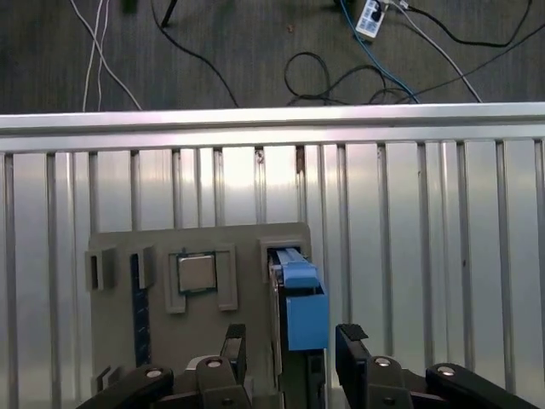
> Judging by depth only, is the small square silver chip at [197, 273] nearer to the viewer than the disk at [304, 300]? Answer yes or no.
no
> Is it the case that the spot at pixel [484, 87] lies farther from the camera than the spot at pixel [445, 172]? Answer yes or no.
yes
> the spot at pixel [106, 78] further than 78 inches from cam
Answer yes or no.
no
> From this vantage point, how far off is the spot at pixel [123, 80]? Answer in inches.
46.1
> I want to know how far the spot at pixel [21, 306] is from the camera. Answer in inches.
12.5
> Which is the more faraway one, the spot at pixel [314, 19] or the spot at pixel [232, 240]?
spot at pixel [314, 19]
